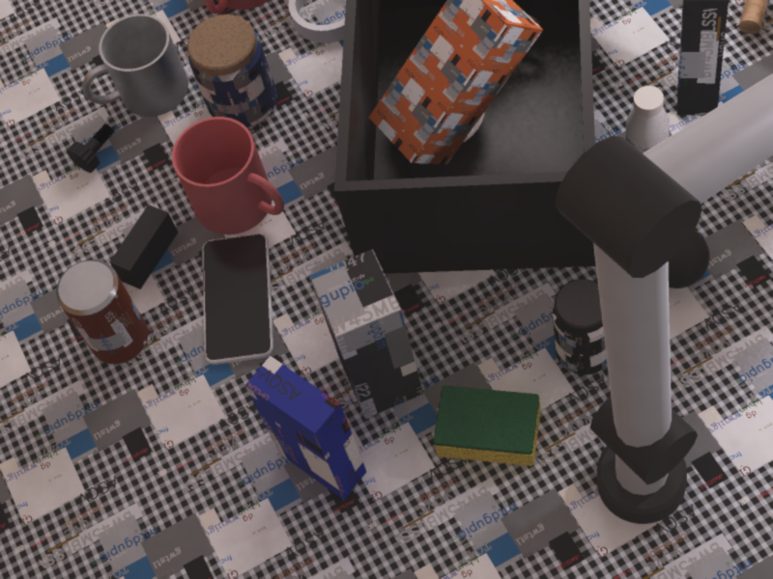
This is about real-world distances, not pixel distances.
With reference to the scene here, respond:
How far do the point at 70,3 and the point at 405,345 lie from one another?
0.734 meters

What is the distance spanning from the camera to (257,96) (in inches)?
67.19

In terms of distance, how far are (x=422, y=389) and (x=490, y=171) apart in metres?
0.276

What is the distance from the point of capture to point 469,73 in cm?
154.1

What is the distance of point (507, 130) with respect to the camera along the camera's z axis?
1694 mm

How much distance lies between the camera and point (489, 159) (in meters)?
1.678

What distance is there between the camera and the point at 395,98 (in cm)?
160.0

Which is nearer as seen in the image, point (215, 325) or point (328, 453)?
point (328, 453)

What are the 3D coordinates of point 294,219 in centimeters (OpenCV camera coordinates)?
(-10.4, -7.9, 167.8)

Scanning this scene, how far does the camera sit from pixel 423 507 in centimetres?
149.0

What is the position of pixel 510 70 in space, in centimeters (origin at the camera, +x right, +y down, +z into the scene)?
(13.3, -23.4, 158.5)

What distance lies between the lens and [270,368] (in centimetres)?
139.8

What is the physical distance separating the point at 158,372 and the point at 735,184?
66.0cm

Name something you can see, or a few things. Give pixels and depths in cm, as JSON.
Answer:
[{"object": "box", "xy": [453, 77], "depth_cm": 155.3}]

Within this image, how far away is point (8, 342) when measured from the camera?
1650 mm

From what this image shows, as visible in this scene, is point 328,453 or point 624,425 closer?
point 624,425

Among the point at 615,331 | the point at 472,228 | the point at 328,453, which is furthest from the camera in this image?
the point at 472,228

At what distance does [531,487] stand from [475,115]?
1.342ft
